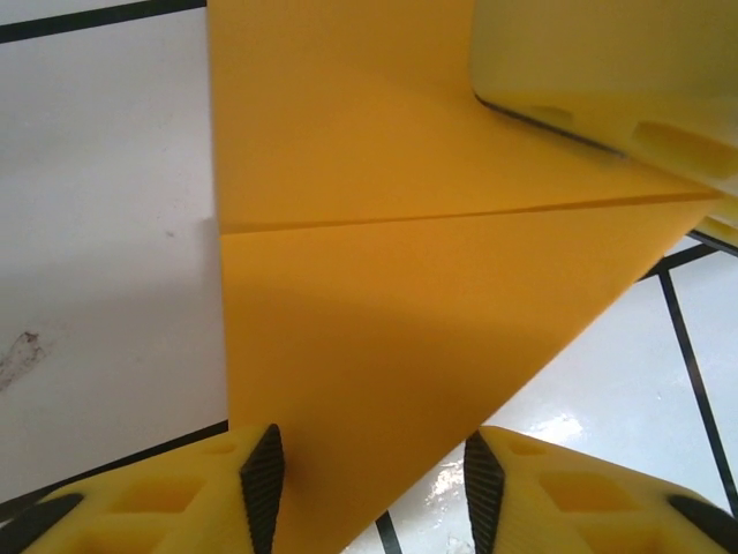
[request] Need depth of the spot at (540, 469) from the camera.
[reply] 2.8 inches
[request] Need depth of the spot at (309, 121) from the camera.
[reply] 4.2 inches
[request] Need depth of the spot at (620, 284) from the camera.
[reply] 3.4 inches
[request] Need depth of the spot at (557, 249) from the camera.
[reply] 3.5 inches
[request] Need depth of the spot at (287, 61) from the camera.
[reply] 4.3 inches
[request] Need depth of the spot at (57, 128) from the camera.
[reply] 4.0 inches
